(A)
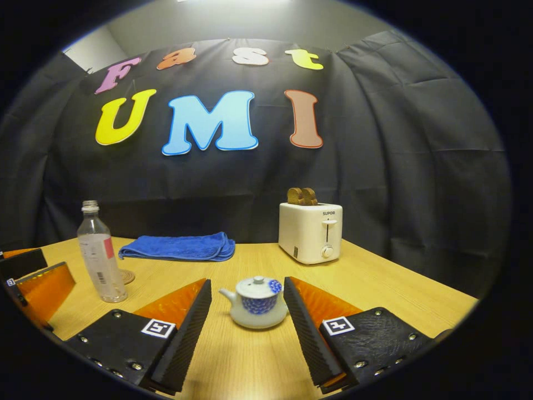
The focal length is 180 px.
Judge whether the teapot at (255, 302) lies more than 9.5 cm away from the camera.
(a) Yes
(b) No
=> a
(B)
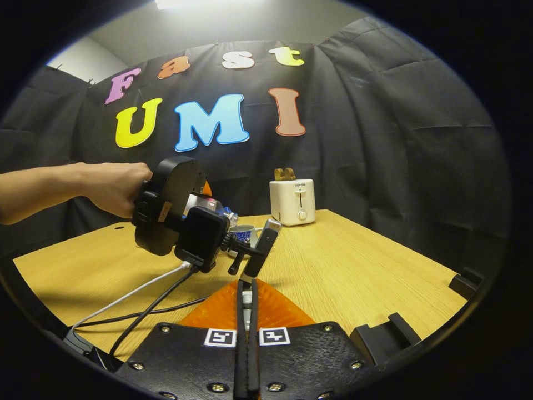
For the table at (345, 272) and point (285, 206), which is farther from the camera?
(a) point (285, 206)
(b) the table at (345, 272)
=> a
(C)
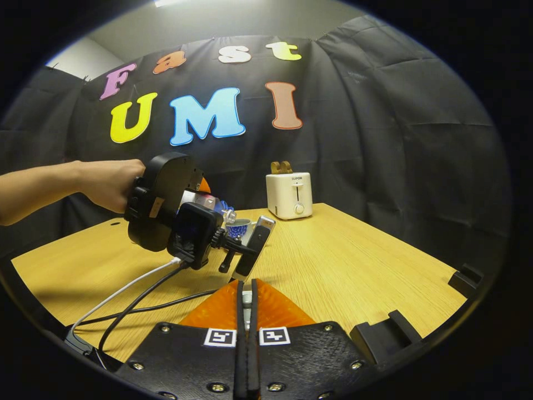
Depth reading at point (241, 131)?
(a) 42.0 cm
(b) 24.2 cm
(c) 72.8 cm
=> c
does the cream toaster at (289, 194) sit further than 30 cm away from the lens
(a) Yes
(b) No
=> a
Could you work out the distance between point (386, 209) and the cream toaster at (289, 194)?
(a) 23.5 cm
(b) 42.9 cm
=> b
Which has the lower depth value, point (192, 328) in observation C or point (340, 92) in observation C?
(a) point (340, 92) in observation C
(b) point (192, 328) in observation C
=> b
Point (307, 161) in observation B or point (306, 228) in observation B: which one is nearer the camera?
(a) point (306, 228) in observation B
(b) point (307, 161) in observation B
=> a
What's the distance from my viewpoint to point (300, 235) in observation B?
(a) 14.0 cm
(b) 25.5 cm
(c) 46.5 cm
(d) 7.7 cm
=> c
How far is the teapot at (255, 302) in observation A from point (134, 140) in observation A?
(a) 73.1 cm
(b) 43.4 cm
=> a
